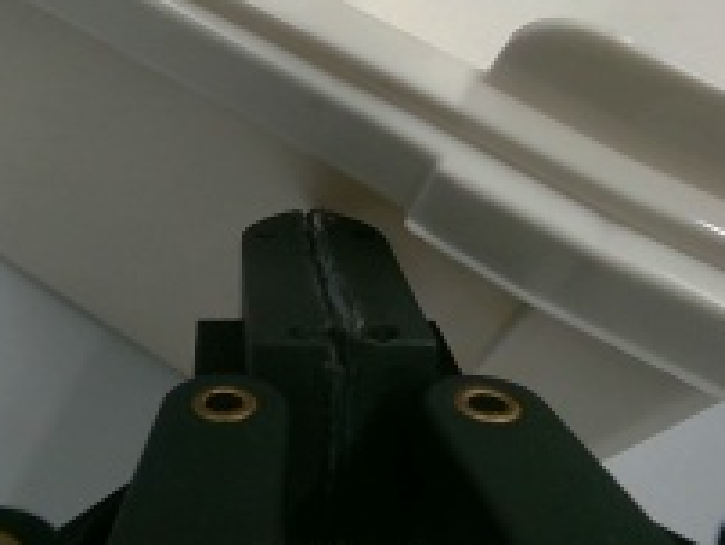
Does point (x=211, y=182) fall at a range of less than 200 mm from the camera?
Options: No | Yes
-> Yes
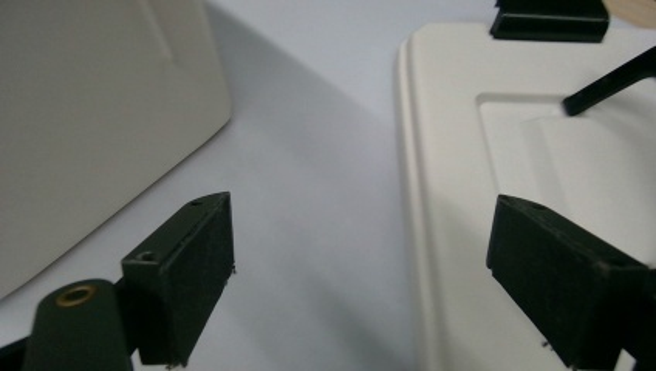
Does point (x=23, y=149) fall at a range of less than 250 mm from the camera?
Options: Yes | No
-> Yes
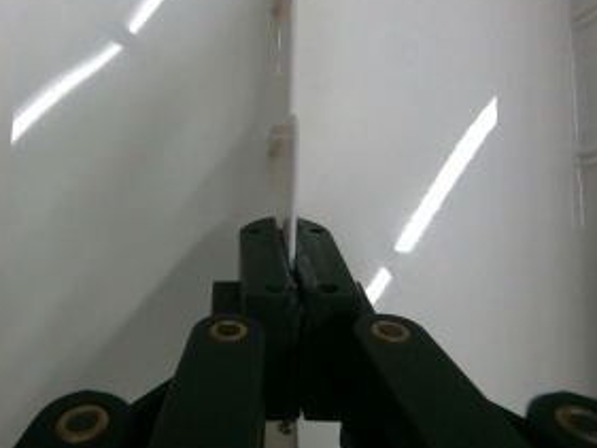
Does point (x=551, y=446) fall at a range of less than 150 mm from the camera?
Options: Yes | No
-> Yes
